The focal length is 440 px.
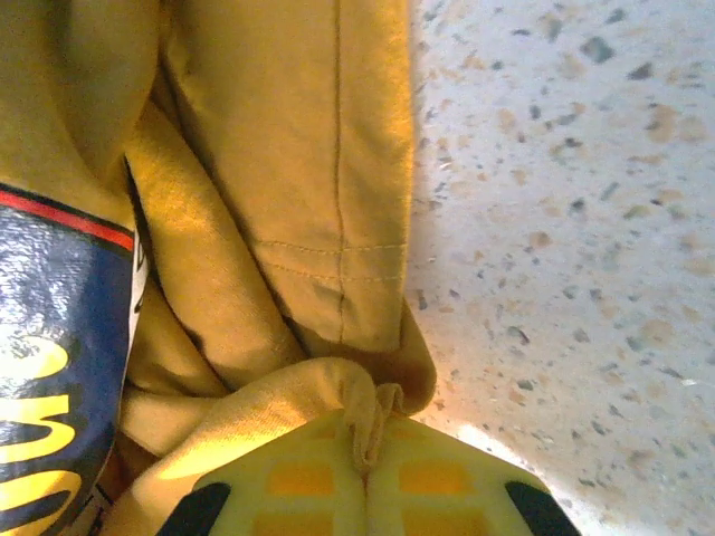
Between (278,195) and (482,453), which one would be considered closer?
(482,453)

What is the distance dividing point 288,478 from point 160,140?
8.1cm

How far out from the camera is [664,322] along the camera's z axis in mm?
73

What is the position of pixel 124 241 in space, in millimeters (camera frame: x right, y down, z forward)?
(-48, -6, 90)

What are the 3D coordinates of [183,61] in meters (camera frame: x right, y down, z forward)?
(-0.042, -0.050, 0.103)

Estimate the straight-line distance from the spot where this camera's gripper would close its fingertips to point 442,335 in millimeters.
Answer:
27

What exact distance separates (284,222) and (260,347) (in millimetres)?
31

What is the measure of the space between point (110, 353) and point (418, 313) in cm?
6.8

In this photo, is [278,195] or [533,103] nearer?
[533,103]

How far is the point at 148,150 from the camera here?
10.1 centimetres

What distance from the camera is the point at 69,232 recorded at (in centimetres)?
8.1

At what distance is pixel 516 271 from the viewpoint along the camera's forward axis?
3.34 inches

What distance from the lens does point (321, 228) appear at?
101 mm

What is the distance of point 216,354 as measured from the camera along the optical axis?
110 mm

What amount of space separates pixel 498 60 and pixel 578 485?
0.273 ft

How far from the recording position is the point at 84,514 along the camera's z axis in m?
0.118

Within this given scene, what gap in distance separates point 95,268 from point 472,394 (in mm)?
82

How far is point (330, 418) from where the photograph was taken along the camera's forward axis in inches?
3.43

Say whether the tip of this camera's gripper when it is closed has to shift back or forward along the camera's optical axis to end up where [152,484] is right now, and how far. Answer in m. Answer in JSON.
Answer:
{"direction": "forward", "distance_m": 0.021}

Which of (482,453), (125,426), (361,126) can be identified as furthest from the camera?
(125,426)

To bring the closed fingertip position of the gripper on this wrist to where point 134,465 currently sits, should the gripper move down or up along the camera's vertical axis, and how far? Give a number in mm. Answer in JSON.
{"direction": "down", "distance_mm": 22}

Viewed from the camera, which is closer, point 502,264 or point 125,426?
point 502,264

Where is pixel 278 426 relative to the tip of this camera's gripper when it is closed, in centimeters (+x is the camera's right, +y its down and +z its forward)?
(-2.0, 0.0, 0.6)

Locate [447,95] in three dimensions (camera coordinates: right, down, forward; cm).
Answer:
(1.7, -3.5, 8.5)

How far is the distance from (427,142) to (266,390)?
0.214ft

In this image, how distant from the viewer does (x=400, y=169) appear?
0.300 ft

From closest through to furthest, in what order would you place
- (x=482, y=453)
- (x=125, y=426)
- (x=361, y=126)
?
(x=482, y=453) < (x=361, y=126) < (x=125, y=426)
